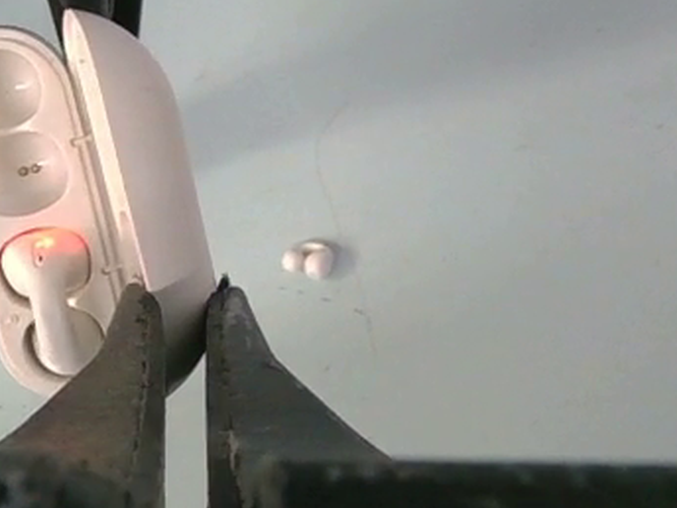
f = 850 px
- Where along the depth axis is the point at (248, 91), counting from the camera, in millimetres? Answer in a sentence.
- The photo places the point at (248, 91) at a depth of 547 mm.
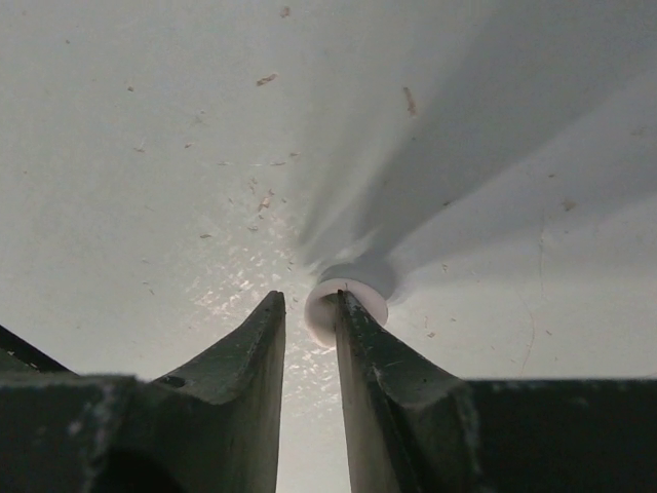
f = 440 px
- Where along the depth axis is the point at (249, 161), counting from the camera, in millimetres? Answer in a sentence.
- The photo places the point at (249, 161) at a depth of 131 mm.
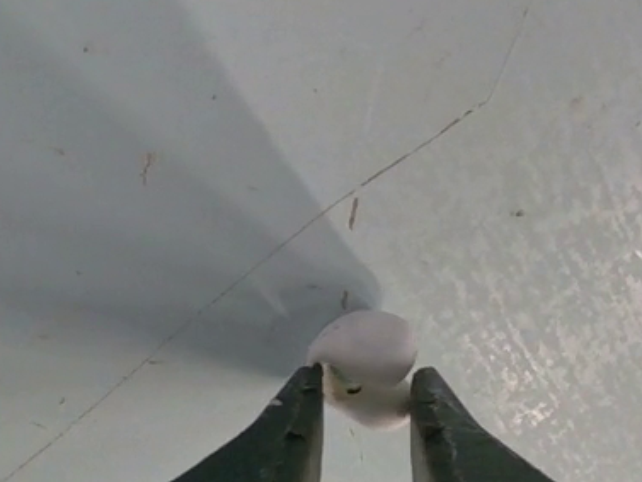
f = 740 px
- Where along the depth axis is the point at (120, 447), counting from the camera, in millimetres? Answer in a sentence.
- The photo places the point at (120, 447) at a depth of 151 mm.
